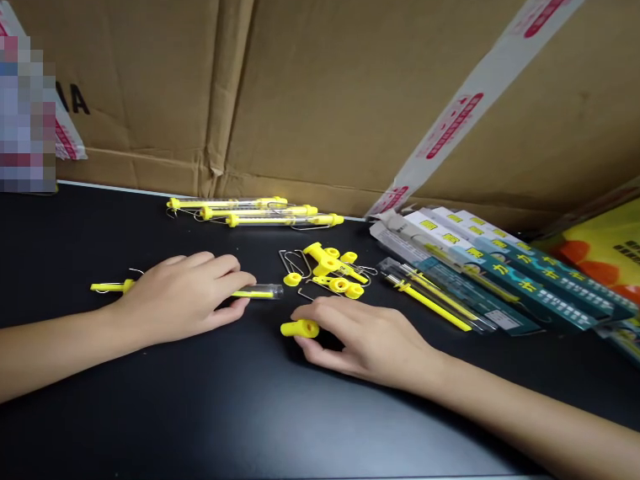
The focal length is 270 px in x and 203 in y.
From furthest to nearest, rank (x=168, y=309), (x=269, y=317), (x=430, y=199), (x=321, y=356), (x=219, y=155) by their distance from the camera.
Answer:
1. (x=430, y=199)
2. (x=219, y=155)
3. (x=269, y=317)
4. (x=321, y=356)
5. (x=168, y=309)

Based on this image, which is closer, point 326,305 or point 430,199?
point 326,305

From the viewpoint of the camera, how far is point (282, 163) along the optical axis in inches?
14.76

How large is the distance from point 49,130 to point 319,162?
1.092 ft

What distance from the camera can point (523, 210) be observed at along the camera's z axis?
0.544m

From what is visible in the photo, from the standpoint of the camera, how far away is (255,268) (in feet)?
1.003

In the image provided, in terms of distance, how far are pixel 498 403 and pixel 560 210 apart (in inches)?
17.97

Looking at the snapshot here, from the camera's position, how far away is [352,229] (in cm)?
43.9

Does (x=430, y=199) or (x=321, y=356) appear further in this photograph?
(x=430, y=199)

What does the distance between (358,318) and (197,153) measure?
305 mm

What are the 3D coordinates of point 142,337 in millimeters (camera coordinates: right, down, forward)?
(-130, 96, 169)

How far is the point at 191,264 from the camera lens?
210 mm

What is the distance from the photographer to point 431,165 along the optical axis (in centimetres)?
42.8

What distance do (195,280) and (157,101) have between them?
252 millimetres

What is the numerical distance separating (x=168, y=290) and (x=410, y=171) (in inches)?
14.42

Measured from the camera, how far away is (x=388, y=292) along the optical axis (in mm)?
363

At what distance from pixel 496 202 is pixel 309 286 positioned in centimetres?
34.9

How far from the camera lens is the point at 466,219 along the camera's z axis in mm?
446

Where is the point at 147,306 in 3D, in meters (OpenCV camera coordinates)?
(-0.126, 0.065, 0.174)

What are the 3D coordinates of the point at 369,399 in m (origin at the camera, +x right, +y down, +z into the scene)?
(0.044, 0.182, 0.240)

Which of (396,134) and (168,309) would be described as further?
(396,134)

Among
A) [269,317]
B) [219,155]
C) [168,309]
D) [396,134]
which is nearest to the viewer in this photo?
[168,309]

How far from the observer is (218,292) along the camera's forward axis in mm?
208
